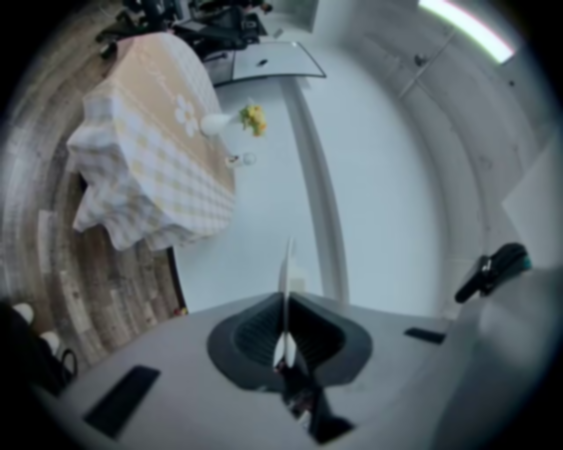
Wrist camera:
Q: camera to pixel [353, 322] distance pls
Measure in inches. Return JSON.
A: {"result_in": 2.2}
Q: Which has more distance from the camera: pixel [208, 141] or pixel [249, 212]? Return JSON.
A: {"result": "pixel [249, 212]"}
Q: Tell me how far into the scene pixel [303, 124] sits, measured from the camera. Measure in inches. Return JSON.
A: {"result_in": 43.8}
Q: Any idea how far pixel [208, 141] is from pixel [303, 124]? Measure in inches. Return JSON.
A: {"result_in": 38.1}
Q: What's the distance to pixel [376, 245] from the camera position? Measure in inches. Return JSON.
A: {"result_in": 35.3}
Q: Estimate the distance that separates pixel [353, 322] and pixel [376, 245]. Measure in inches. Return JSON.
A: {"result_in": 43.0}
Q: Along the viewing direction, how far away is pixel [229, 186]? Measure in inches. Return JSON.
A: {"result_in": 33.9}
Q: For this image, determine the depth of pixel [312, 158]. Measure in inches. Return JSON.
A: {"result_in": 42.6}
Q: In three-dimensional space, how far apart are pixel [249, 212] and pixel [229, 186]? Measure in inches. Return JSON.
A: {"result_in": 9.9}
